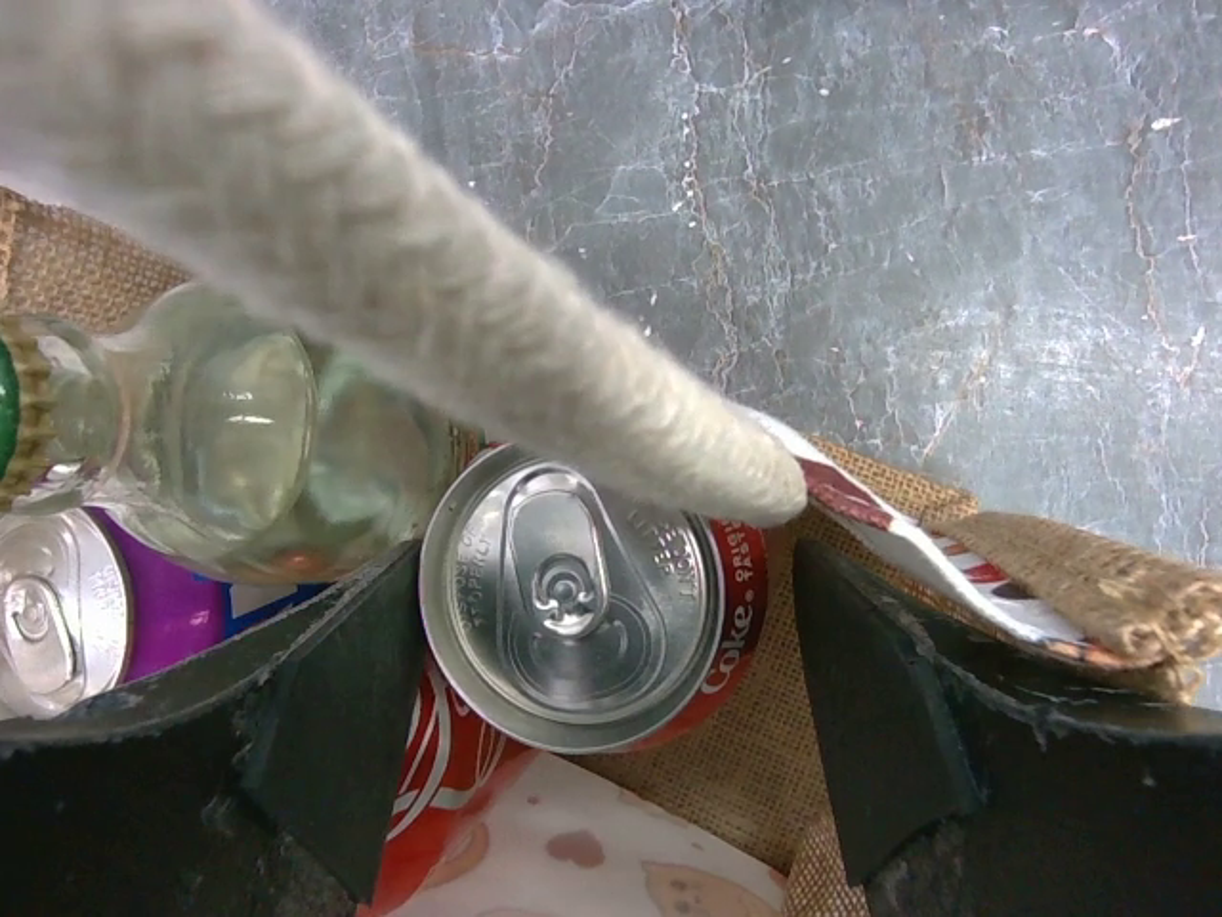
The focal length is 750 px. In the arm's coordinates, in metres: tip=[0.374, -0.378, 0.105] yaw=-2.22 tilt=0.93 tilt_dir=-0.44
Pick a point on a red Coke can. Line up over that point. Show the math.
Red Coke can: pixel (573, 612)
Spot straight below the gripper: (610, 553)
Gap right in the picture: about 0.001 m
Gap up in the picture: about -0.007 m
Picture right, in the arm's axes = (cos(yaw), sin(yaw)) = (cos(-2.22), sin(-2.22)) = (-0.605, -0.797)
Picture up, in the arm's axes = (-sin(yaw), cos(yaw)) = (0.797, -0.605)
Move = gap right * picture right + gap up * picture up = 0.001 * (-0.605, -0.797) + (-0.007) * (0.797, -0.605) = (-0.006, 0.003) m
Goal = tip + move = (0.374, -0.378) + (-0.006, 0.003) = (0.368, -0.375) m
Distance to move = sqrt((-0.006)^2 + 0.003^2) = 0.007 m
Lined up to begin with (within 0.02 m)? 0.007 < 0.02, so yes
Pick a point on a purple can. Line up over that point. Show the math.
Purple can: pixel (77, 612)
Spot straight below the gripper: (610, 553)
Gap right in the picture: about -0.106 m
Gap up in the picture: about -0.011 m
Picture right, in the arm's axes = (cos(yaw), sin(yaw)) = (cos(-2.22), sin(-2.22)) = (-0.605, -0.797)
Picture up, in the arm's axes = (-sin(yaw), cos(yaw)) = (0.797, -0.605)
Move = gap right * picture right + gap up * picture up = -0.106 * (-0.605, -0.797) + (-0.011) * (0.797, -0.605) = (0.055, 0.091) m
Goal = tip + move = (0.374, -0.378) + (0.055, 0.091) = (0.429, -0.287) m
Distance to move = sqrt(0.055^2 + 0.091^2) = 0.106 m
Lined up to begin with (within 0.02 m)? 0.106 >= 0.02, so no
